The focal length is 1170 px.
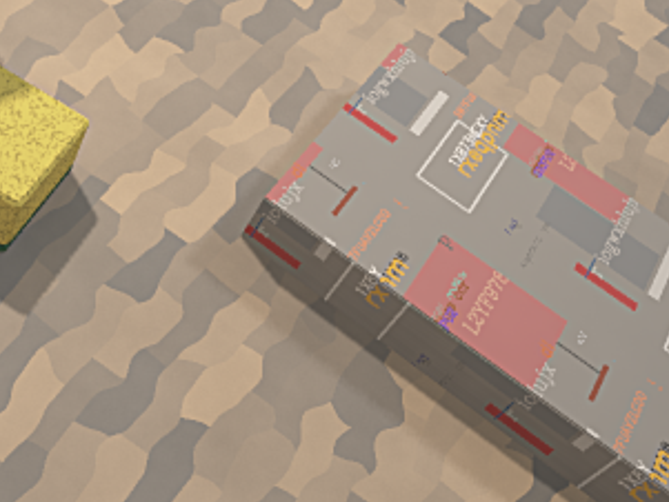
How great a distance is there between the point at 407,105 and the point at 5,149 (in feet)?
0.78

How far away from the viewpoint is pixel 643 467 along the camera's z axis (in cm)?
58.0

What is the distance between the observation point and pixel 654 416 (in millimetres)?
602

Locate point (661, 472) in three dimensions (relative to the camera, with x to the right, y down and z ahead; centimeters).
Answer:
(14.2, 9.7, 58.3)

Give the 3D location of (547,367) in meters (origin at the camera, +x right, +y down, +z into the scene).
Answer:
(0.097, 0.053, 0.592)

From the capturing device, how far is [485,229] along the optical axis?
629 mm

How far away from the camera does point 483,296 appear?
1.973 ft

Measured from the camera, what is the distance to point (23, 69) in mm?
607

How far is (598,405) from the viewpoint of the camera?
59.1 cm

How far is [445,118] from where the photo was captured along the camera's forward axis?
66.8cm

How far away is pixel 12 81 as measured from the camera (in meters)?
0.55

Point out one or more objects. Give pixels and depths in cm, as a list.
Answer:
- book (525, 289): 61.6 cm
